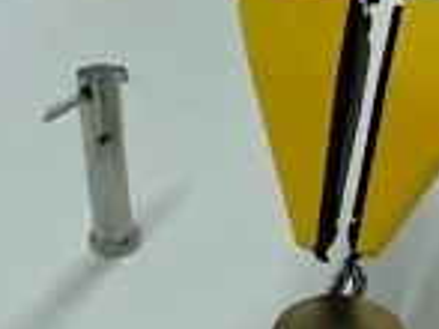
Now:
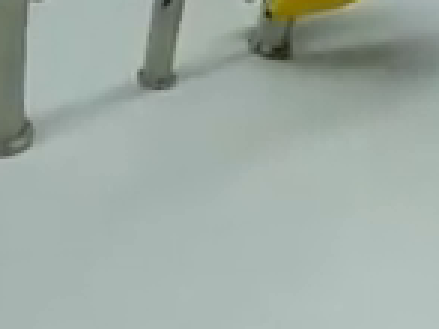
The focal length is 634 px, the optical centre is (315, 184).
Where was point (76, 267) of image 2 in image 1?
out of view
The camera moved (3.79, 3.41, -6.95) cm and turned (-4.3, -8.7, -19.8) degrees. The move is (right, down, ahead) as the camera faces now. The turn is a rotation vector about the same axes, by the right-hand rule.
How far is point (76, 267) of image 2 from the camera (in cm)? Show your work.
In image 1: out of view, so can't triangulate
Depth ≈ 19.1 cm
